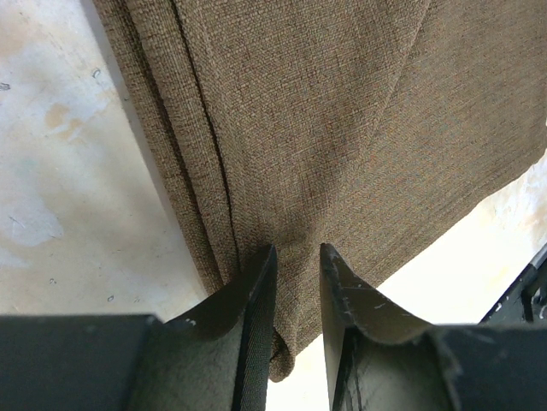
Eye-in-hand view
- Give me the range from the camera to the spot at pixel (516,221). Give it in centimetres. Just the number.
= 26.0
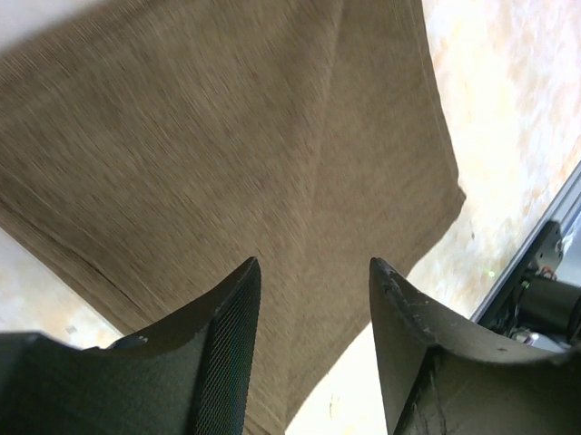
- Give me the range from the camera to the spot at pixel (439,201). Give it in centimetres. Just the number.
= 30.9
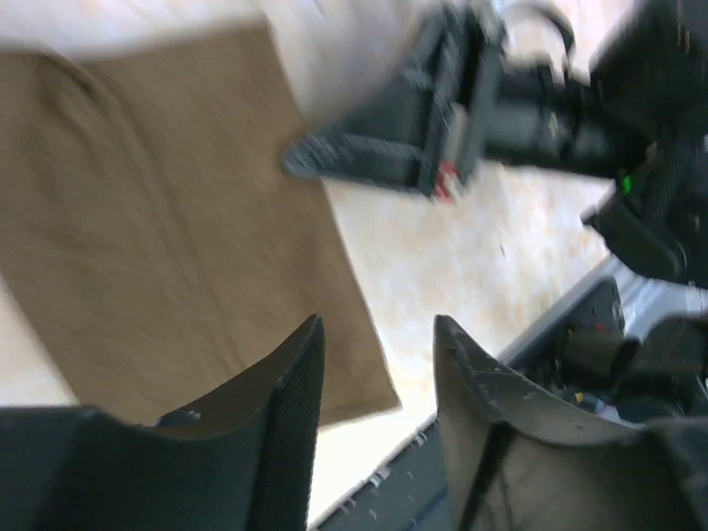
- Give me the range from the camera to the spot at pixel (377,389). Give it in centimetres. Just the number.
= 34.4
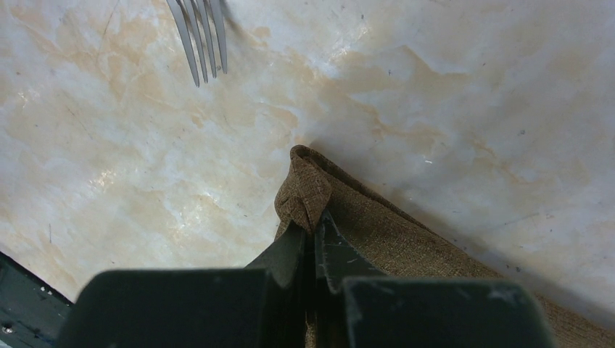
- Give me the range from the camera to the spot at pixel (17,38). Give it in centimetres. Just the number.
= 15.3
